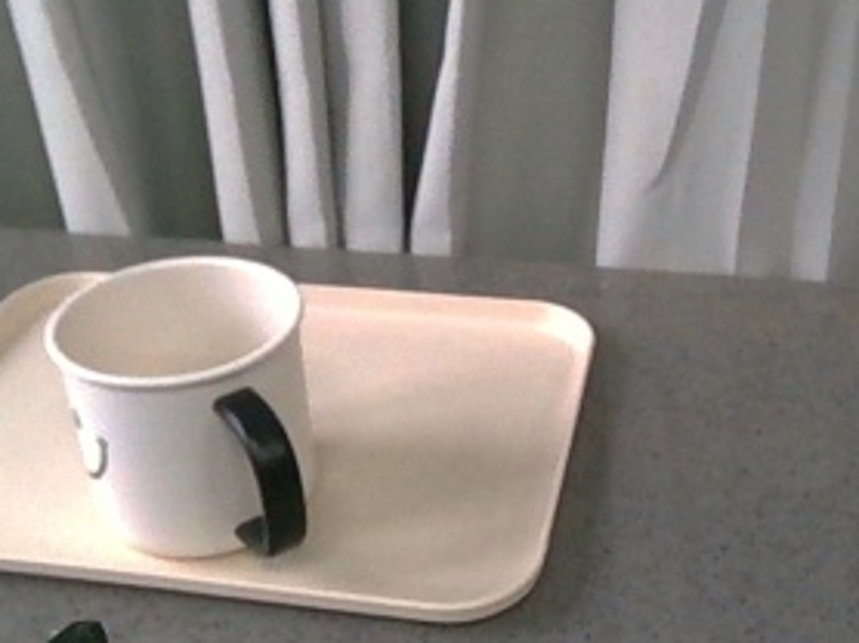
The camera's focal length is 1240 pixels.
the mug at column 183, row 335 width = 83 millimeters
